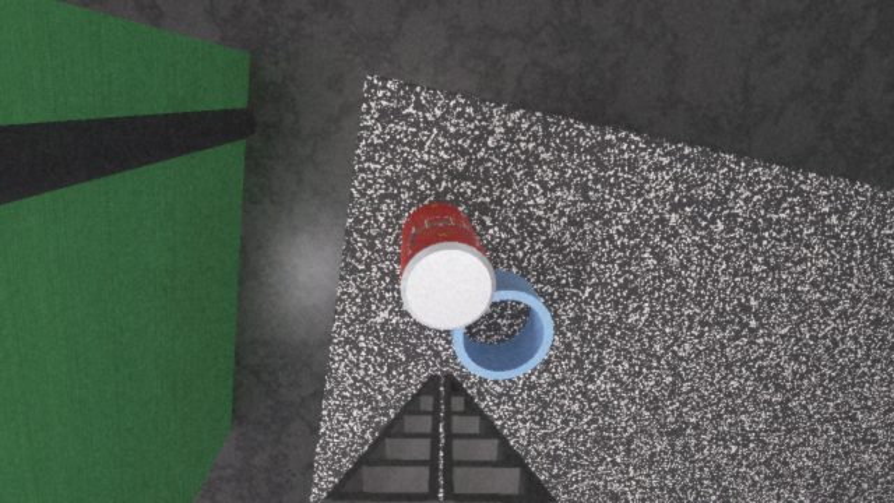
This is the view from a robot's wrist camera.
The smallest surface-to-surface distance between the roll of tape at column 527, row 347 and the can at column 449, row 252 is 2.2 cm.
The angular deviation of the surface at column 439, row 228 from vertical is 0 deg.
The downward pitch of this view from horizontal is 69 deg.
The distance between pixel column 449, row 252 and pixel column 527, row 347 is 18.6 cm.
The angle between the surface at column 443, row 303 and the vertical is 90 deg.
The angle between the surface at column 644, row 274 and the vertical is 90 deg.
